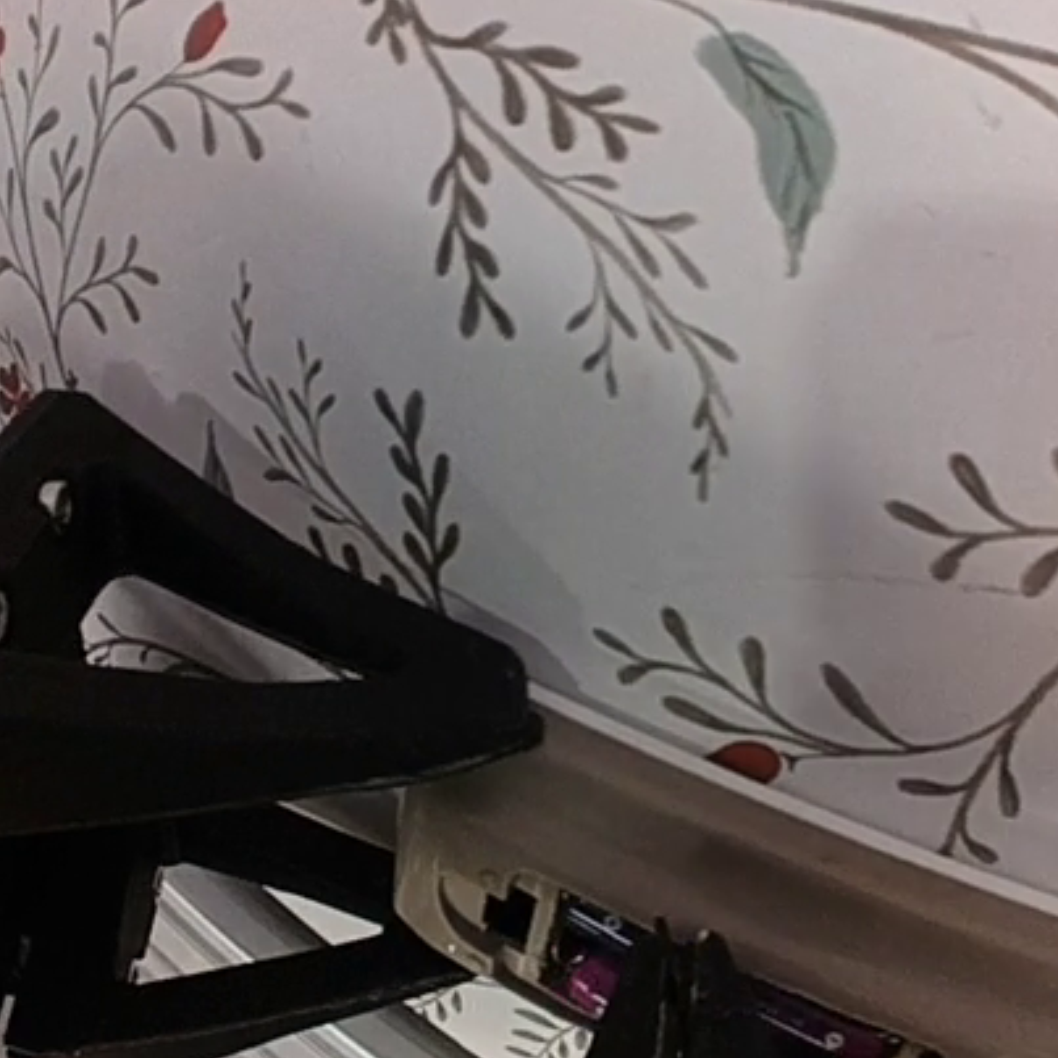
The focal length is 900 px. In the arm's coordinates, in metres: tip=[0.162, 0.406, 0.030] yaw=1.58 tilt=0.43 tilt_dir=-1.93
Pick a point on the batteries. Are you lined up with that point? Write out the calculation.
Batteries: at (799, 1022)
Spot straight below the gripper: (744, 852)
Offset right in the image ≈ 0.014 m
Offset up in the image ≈ -0.008 m
Image right, in the arm's axes = (cos(yaw), sin(yaw)) = (cos(1.58), sin(1.58)) = (-0.009, 1.000)
Image up, in the arm's axes = (-sin(yaw), cos(yaw)) = (-1.000, -0.009)
Move = offset right × image right + offset up × image up = 0.014 × (-0.009, 1.000) + (-0.008) × (-1.000, -0.009) = (0.008, 0.014) m
Target = tip + move = (0.162, 0.406) + (0.008, 0.014) = (0.170, 0.420) m
Length of the move = √(0.008² + 0.014²) = 0.016 m
Lined up (within 0.02 m)? 0.016 < 0.02, so yes
